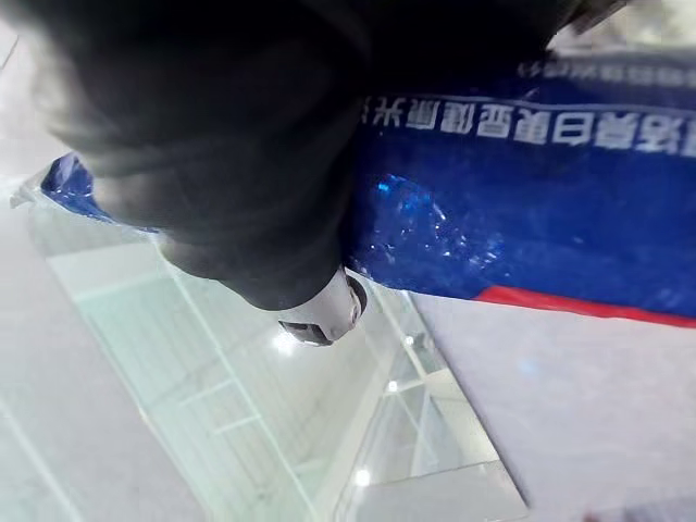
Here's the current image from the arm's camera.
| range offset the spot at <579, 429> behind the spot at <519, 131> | 31.6 cm |
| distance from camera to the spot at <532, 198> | 6.7 cm |
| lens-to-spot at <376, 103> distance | 7.2 cm |
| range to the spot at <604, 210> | 6.3 cm |
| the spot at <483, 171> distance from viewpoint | 6.9 cm |
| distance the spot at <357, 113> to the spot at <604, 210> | 5.2 cm |
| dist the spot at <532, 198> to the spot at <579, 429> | 44.3 cm |
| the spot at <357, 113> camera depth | 6.8 cm |
